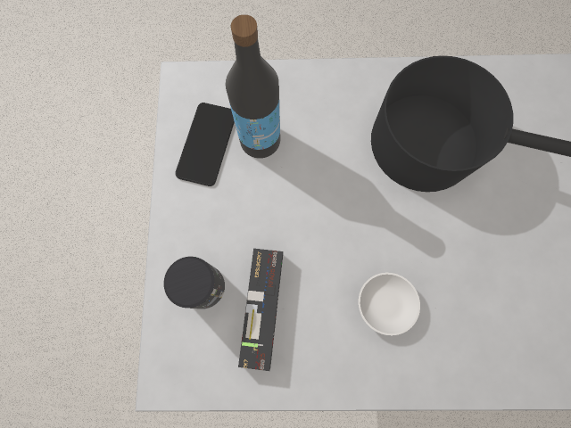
- depth reading for the bowl at (389, 304): 66.2cm
- depth reading for point (479, 136): 72.1cm
- depth reading for the bottle at (253, 92): 53.1cm
- depth reading for the pot at (456, 126): 74.2cm
- depth reading for point (436, 265): 68.2cm
- depth reading for point (264, 336): 61.7cm
- dist the bottle at (253, 92) to the bowl at (389, 304): 40.3cm
- point (49, 369) distance from lens: 147.3cm
